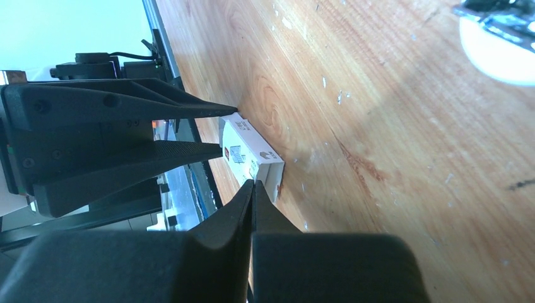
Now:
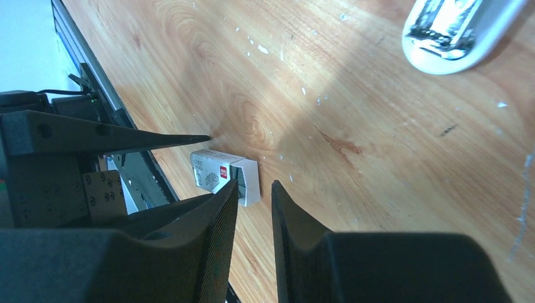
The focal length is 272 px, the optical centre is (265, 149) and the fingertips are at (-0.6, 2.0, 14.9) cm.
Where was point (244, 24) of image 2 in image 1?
out of view
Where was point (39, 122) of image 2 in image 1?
[37, 98]
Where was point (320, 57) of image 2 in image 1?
[346, 37]
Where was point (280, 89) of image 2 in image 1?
[300, 77]
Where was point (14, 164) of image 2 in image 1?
[17, 134]
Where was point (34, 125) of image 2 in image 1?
[31, 102]
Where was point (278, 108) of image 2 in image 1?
[296, 100]
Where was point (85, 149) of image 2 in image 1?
[92, 121]
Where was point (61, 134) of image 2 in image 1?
[62, 108]
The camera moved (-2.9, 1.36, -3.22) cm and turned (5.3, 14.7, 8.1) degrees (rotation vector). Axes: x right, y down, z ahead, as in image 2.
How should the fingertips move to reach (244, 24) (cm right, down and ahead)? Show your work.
Match in image 1: out of view, so can't triangulate
Depth by eye ≈ 16.7 cm
Right of the camera = (x − centre x) × depth / focal length = (244 − 265) × 16.7 / 272 = -1.3 cm
Down from the camera = (y − centre y) × depth / focal length = (24 − 149) × 16.7 / 272 = -7.7 cm
From the fingertips = (right, down, depth) − fingertips = (-1.3, -7.7, 16.7) − (-0.6, 2.0, 14.9) = (-0.7, -9.7, 1.8) cm
Would the fingertips close on that exact spot? no
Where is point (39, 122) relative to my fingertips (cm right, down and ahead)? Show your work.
Match in image 1: (37, 98)
Lens distortion: small
Without the rotation = (37, 98) rotated by (-5.3, -14.7, -8.1) degrees = (-121, 160)
Disparity in x = -121 − 39 = -160 px
Pixels from centre = -121 − 265 = -386 px
Depth = (focal length × move right − pixels from centre × move ahead) / disparity = (272 × (-2.9) − (-386) × (-3.22)) / (-160) = (-788.8 − 1242.92) / (-160) = -2031.72 / (-160) = 12.7 cm
Right of the camera ≈ -10.7 cm
Down from the camera ≈ -1.3 cm
From the fingertips = (right, down, depth) − fingertips = (-10.7, -1.3, 12.7) − (-0.6, 2.0, 14.9) = (-10.1, -3.3, -2.2) cm
Would the fingertips close on that exact spot? no
